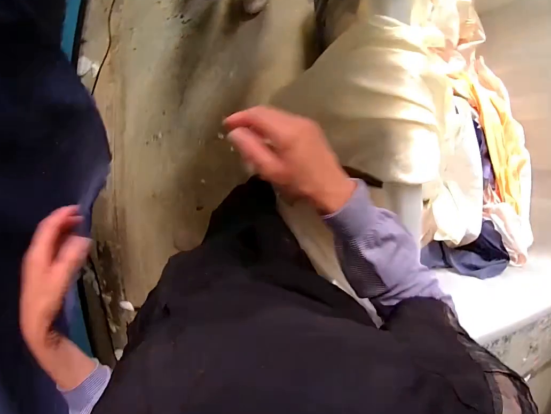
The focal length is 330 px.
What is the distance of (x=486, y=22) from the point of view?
32.66 inches

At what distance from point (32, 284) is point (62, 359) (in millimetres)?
87

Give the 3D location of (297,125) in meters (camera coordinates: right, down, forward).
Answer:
(0.021, -0.078, 0.307)

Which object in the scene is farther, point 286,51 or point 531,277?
point 286,51

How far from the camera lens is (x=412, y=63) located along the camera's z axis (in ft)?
1.36

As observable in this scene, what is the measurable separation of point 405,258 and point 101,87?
1.20 meters

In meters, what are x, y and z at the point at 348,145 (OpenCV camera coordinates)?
(0.124, -0.103, 0.538)

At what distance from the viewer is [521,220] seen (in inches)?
30.05

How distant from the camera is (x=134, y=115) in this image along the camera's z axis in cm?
112.7

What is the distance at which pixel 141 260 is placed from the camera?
3.932 feet

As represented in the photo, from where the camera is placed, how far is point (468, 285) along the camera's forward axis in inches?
29.55

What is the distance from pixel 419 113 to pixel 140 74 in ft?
3.48

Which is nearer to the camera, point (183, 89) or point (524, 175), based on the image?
point (524, 175)

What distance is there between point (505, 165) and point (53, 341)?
105.0 centimetres

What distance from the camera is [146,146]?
1148 mm

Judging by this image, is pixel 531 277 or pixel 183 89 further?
pixel 183 89

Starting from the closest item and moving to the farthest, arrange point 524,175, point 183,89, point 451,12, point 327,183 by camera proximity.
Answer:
point 327,183 → point 451,12 → point 524,175 → point 183,89

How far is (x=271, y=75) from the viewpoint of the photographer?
1205mm

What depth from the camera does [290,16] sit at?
3.782ft

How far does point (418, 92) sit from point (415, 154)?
9.1cm

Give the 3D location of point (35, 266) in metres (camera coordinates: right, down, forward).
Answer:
(-0.245, 0.065, 0.267)

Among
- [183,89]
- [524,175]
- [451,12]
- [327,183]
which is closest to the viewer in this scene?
[327,183]

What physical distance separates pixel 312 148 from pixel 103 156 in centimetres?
65.5
